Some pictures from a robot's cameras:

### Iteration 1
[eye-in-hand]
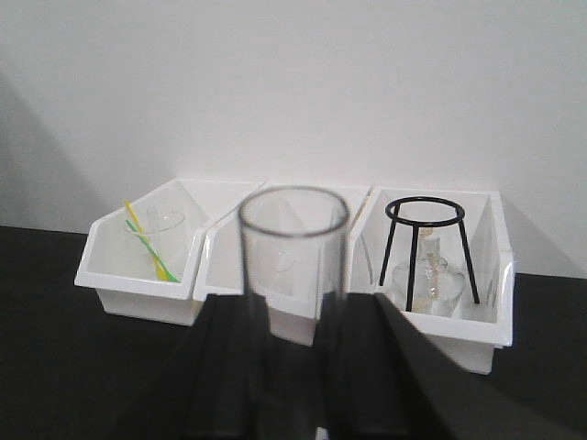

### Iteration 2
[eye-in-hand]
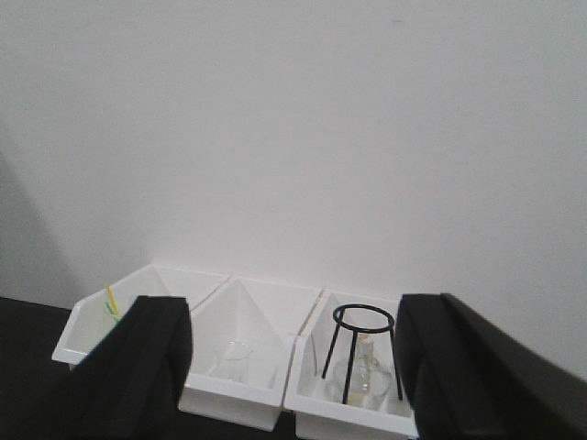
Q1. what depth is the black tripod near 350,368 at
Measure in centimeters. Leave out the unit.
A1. 56.0

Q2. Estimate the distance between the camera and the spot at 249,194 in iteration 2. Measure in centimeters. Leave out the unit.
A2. 73.7

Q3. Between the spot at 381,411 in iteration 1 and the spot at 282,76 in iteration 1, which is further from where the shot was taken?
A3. spot at 282,76 in iteration 1

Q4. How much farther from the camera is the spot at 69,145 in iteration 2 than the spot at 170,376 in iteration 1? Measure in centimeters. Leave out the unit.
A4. 72.1

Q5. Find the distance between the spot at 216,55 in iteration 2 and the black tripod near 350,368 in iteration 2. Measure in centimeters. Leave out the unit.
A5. 49.6

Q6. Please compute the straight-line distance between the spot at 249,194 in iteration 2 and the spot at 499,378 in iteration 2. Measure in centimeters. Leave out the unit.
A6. 66.7

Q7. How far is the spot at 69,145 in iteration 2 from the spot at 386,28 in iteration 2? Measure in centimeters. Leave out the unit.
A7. 56.9

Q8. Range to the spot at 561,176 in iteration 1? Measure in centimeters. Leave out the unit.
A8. 54.4

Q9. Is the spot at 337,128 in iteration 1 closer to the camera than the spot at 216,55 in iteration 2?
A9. Yes.

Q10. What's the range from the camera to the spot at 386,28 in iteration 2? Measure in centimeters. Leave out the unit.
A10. 64.1

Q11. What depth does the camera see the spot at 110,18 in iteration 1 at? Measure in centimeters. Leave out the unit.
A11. 66.3

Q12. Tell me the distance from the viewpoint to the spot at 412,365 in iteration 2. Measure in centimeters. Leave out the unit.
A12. 10.0

